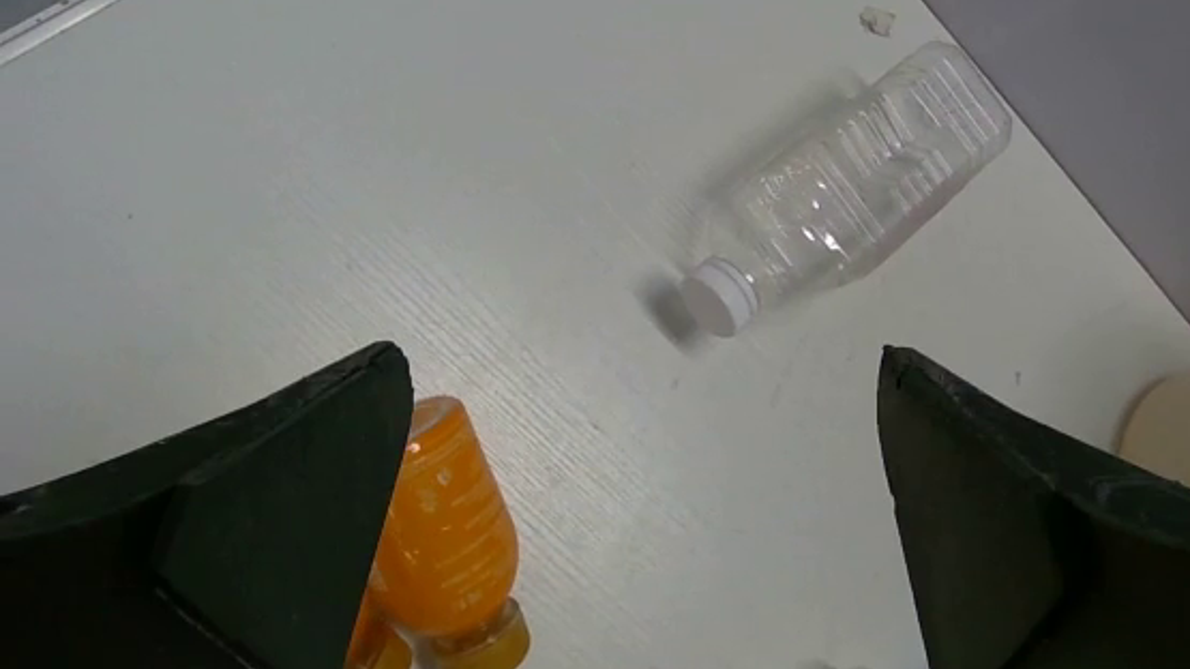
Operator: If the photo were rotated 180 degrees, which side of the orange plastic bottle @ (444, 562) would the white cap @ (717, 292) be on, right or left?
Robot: left
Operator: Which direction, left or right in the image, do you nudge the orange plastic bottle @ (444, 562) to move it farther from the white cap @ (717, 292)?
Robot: left
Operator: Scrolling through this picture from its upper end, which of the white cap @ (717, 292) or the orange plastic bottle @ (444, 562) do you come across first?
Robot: the white cap
